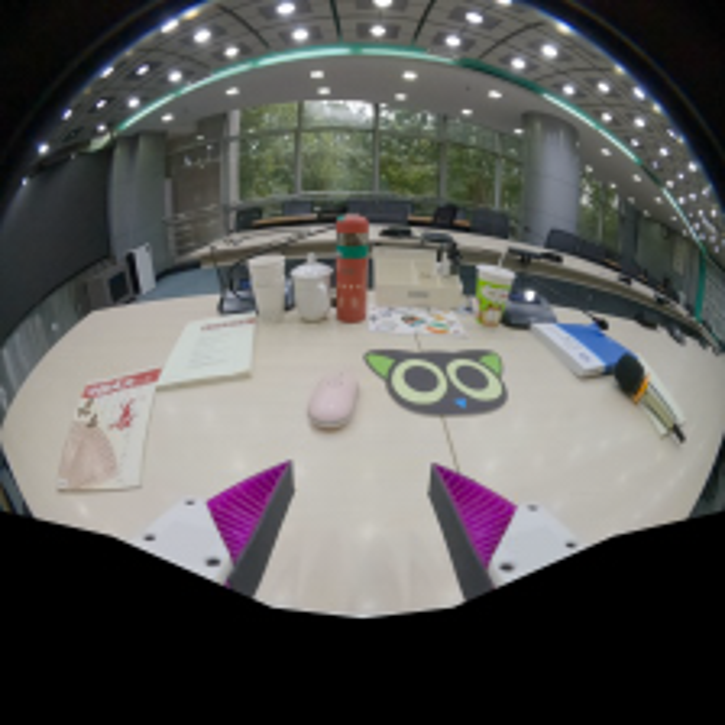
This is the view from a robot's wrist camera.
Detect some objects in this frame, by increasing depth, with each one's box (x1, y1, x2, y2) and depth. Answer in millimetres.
- pink computer mouse: [307, 372, 359, 427], 348 mm
- cat face mouse pad: [366, 350, 508, 418], 435 mm
- white paper notebook: [159, 314, 256, 388], 489 mm
- blue and white book: [531, 324, 631, 375], 494 mm
- red thermos bottle: [337, 214, 369, 324], 501 mm
- white paper cup: [246, 256, 285, 288], 523 mm
- white paper cup: [476, 265, 515, 327], 532 mm
- white lidded mug: [291, 252, 333, 320], 541 mm
- white paper cup: [252, 278, 285, 324], 567 mm
- colorful sticker sheet: [369, 304, 466, 337], 621 mm
- beige storage box: [372, 246, 466, 311], 699 mm

